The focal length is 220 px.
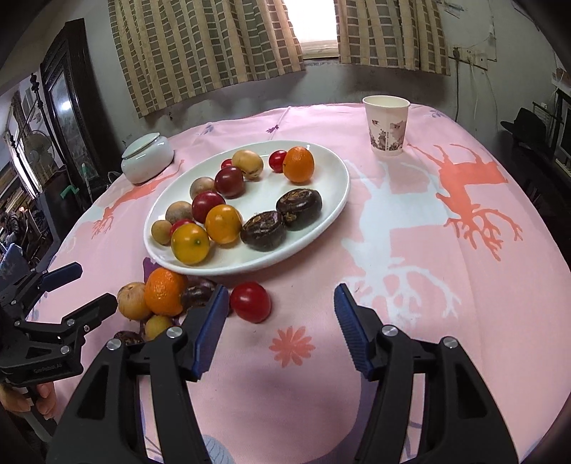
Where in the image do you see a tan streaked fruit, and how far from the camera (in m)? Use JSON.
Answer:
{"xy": [132, 301], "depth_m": 0.165}

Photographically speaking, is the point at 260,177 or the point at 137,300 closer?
the point at 137,300

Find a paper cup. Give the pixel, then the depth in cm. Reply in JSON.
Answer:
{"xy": [385, 125], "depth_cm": 25.6}

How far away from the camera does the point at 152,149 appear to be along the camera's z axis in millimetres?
402

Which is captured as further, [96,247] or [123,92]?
[123,92]

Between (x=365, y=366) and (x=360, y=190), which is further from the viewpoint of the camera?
(x=360, y=190)

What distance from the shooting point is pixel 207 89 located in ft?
2.534

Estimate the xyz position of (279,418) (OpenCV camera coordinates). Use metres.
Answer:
(-0.002, 0.125, 0.109)

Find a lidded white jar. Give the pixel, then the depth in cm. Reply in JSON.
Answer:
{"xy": [147, 157], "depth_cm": 39.7}

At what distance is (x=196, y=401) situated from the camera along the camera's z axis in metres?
0.123

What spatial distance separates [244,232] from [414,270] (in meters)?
0.157

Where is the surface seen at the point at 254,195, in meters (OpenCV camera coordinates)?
(-0.035, -0.049, 0.278)

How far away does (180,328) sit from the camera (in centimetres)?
7.6

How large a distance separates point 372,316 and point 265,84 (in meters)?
1.044

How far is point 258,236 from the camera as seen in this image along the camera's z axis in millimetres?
193

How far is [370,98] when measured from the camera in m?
0.275

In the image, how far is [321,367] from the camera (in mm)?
131

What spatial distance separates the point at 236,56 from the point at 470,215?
0.868 metres

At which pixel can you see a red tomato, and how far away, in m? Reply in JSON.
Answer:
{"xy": [250, 302], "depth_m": 0.156}

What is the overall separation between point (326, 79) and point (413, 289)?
952 mm

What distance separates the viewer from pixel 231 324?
16.9 centimetres

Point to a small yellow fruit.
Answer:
(157, 327)

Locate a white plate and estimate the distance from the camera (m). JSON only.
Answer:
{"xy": [335, 186], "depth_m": 0.239}
